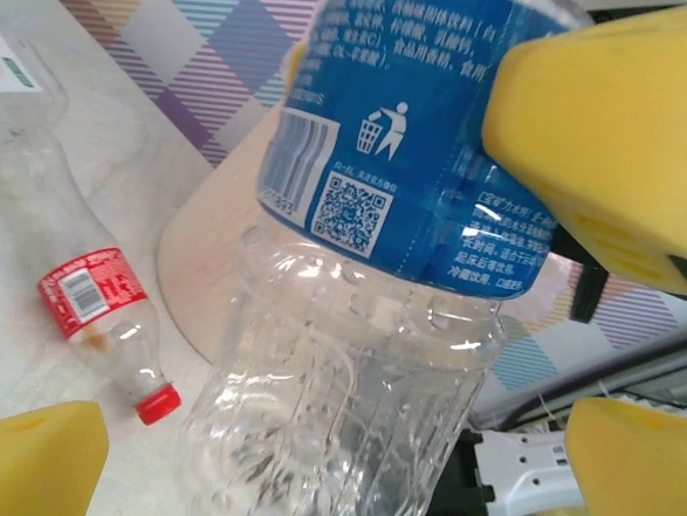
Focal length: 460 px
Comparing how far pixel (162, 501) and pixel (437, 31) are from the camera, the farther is pixel (162, 501).
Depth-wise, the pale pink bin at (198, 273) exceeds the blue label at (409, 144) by 12 in.
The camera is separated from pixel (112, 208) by 17 in.
